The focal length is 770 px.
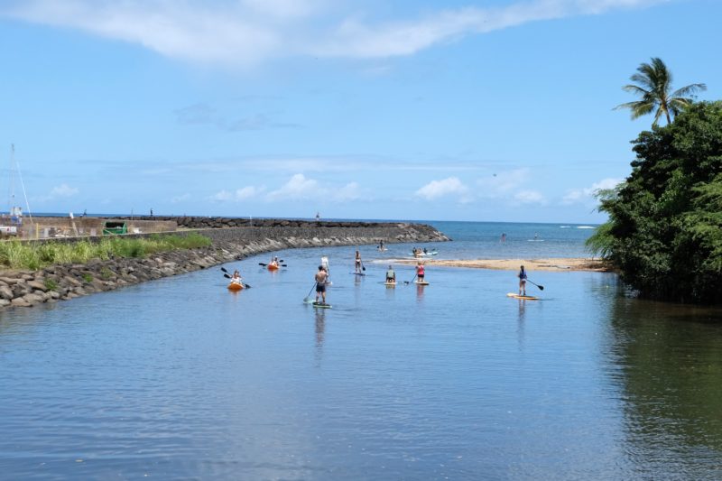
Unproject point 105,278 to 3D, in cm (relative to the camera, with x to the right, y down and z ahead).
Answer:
(-1493, 221, 4488)

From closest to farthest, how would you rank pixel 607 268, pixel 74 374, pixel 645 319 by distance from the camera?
pixel 74 374
pixel 645 319
pixel 607 268

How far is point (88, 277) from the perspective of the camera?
42.9 meters

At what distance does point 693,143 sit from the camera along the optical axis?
39.6 meters

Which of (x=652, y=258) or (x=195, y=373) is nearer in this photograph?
(x=195, y=373)

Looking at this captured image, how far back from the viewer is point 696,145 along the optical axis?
39344 millimetres

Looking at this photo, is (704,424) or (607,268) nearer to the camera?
(704,424)

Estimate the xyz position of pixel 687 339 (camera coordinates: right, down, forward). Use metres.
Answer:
(11.86, 3.61, 27.95)

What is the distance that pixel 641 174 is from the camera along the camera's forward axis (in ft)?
158

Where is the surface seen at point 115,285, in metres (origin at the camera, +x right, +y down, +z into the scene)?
(-14.31, 2.63, 44.91)

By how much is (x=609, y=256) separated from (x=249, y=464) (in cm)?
5473

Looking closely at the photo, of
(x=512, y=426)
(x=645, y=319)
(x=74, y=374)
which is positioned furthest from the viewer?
(x=645, y=319)

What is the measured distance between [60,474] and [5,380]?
7968 mm

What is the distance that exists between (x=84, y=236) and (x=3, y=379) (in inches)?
1320

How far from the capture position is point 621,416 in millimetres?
16500

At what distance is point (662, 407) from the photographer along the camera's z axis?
1733cm

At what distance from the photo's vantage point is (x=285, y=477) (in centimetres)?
1229

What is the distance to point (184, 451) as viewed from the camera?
44.3ft

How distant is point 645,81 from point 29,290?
46.2m

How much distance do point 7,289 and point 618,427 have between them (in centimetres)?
2834

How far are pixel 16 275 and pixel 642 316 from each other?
2967 centimetres

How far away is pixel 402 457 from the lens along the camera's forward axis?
44.0 feet

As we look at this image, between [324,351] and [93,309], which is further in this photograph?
[93,309]
